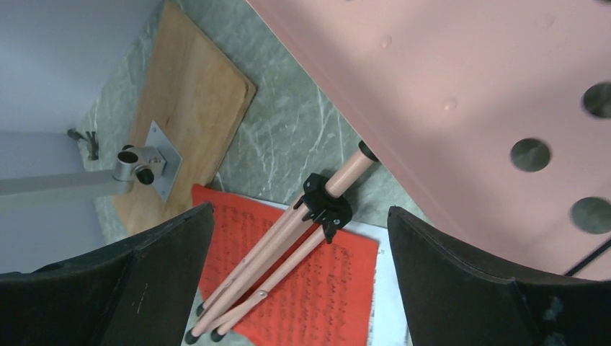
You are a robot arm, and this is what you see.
Query: What side-to-side motion aligns the claw with the red page? Tell me briefly.
Result: 8 mm to the right to line up with the red page.
Query: Compute the distance along the gripper's forward axis from the finger tips to the red page. Tell me briefly.
Result: Roughly 30 mm.
